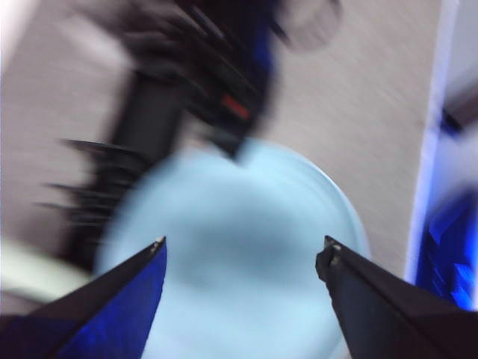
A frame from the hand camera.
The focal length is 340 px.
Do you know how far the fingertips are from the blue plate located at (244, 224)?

approx. 8.0 inches

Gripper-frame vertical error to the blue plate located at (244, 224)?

3.4 inches down

